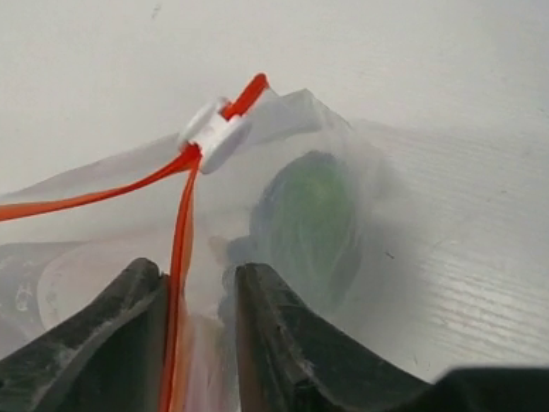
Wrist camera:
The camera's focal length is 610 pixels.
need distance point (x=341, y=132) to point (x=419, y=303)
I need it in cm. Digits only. 11.6
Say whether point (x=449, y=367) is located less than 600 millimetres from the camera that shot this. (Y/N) Y
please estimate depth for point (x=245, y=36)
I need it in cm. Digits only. 44.8
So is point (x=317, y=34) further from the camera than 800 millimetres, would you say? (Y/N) N
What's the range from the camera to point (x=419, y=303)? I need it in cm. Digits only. 36.1
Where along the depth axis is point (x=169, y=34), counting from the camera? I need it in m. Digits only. 0.471
